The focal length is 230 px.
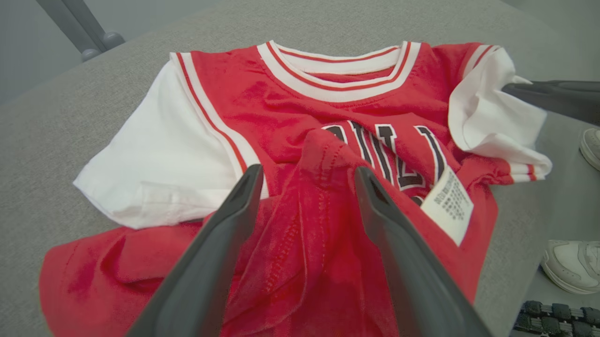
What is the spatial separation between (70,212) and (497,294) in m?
0.290

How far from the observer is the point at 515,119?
16.0cm

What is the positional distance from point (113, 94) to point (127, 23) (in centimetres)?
42.4

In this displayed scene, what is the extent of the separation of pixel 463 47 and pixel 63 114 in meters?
0.351

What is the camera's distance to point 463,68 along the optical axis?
189 mm

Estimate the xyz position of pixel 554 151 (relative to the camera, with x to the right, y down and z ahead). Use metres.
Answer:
(0.246, -0.010, 0.207)

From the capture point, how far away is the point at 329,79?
202 millimetres

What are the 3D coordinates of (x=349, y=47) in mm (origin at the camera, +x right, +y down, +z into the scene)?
(54, -124, 246)

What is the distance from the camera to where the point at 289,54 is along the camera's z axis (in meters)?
0.209

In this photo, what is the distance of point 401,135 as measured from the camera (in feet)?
0.515

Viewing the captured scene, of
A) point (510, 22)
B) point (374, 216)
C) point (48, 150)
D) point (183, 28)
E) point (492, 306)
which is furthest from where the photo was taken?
point (510, 22)

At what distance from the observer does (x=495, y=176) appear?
145 millimetres

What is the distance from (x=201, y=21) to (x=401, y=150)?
27.2cm

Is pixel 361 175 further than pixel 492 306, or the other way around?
pixel 492 306

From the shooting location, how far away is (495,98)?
0.166 m

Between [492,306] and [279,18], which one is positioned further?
[279,18]

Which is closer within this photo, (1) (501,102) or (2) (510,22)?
(1) (501,102)

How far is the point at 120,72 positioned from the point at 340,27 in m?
0.240

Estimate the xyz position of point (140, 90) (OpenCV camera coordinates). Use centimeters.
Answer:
(-14.2, -6.4, 20.1)

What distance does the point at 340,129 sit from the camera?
155mm

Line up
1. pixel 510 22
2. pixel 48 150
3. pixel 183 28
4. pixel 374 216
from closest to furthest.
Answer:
pixel 374 216 < pixel 48 150 < pixel 183 28 < pixel 510 22

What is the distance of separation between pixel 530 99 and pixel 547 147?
95 mm

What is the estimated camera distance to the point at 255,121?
0.167 metres
